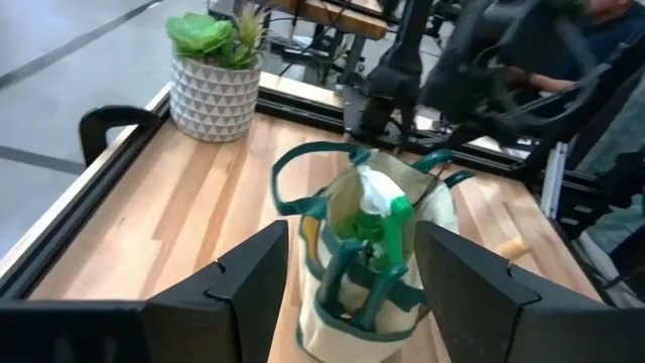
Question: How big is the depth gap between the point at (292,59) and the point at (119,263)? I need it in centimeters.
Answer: 237.9 centimeters

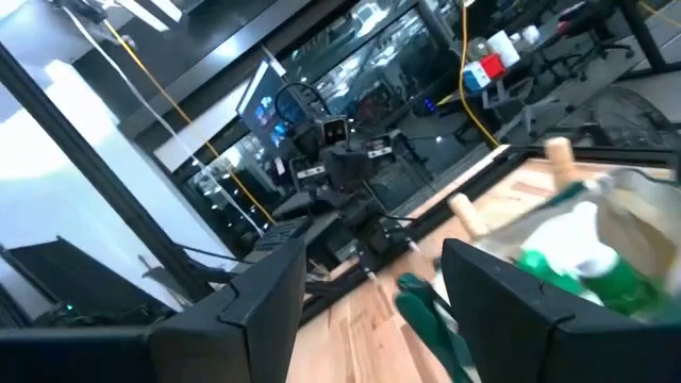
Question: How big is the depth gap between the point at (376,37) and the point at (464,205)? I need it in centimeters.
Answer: 379.6 centimeters

